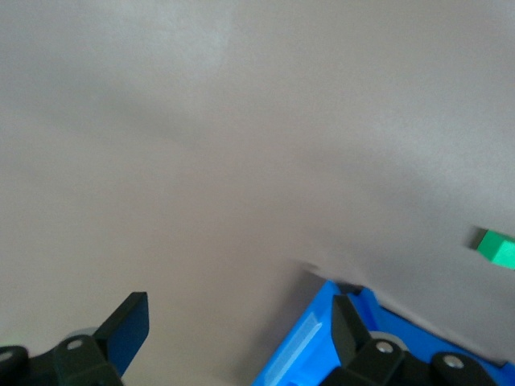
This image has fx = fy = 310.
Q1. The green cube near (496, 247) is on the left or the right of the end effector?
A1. Right

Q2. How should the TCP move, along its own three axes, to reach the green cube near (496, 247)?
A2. Right 0.320 m, down 0.026 m, forward 0.240 m

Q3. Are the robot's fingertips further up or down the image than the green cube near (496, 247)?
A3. Down

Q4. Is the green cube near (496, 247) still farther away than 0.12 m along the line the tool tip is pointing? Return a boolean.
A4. True

